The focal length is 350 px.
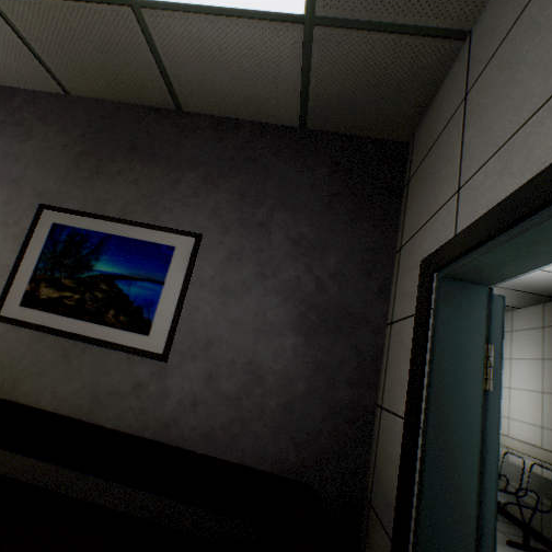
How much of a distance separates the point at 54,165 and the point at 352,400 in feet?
9.15

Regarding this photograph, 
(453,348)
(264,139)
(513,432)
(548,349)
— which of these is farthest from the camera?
(513,432)

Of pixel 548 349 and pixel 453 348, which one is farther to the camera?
pixel 548 349

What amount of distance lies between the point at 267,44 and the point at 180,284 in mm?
1595

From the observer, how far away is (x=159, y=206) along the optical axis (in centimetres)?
255

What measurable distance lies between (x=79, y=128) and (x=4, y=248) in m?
1.10

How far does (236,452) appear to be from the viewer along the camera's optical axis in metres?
2.16

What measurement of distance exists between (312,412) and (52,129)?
9.66 ft

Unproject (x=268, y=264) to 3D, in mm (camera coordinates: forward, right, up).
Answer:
(2419, -54, 84)

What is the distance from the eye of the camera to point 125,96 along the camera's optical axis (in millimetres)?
2694

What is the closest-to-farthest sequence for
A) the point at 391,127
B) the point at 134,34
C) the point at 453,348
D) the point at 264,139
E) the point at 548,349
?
the point at 453,348
the point at 134,34
the point at 391,127
the point at 264,139
the point at 548,349

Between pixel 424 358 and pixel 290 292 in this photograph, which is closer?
pixel 424 358

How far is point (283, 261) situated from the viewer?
2.42 m

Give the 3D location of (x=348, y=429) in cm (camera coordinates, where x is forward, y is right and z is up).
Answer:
(217, 43, -91)

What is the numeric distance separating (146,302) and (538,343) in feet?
20.0

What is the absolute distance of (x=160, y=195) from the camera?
257 cm

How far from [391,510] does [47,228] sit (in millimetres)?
2762

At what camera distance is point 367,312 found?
7.63 feet

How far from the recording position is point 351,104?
2.32 metres

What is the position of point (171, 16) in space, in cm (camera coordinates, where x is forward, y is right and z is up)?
(190, -60, 149)

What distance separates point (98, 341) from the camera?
231cm

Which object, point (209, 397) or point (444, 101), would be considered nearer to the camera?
point (444, 101)

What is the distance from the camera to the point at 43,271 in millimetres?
2452
